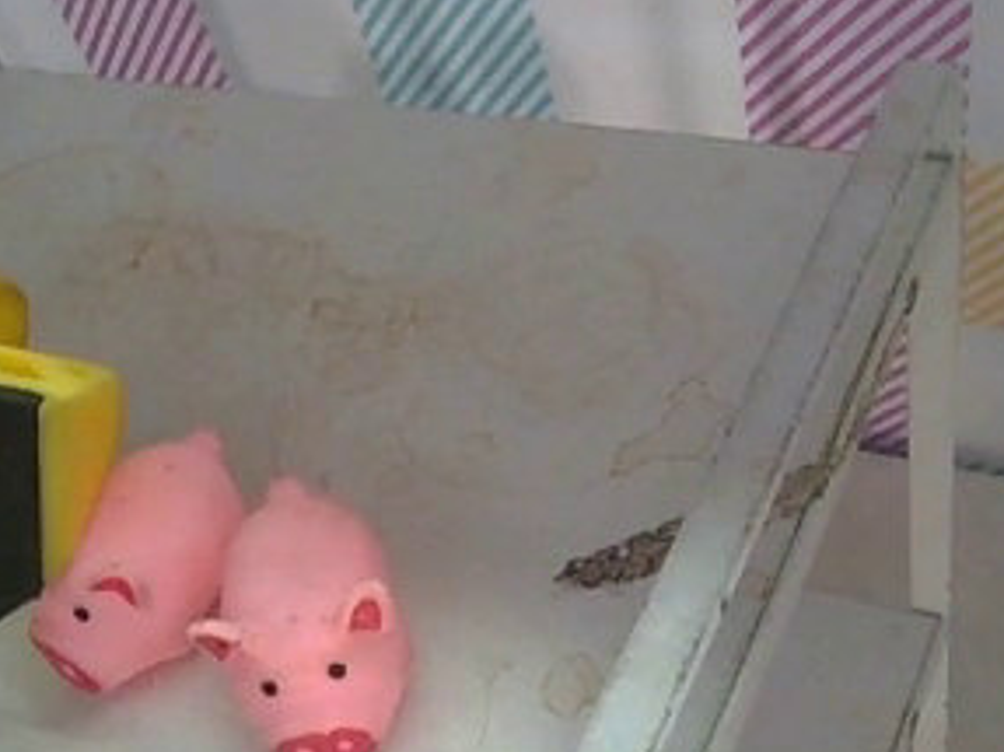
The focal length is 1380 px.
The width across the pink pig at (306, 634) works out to 1.3 inches.
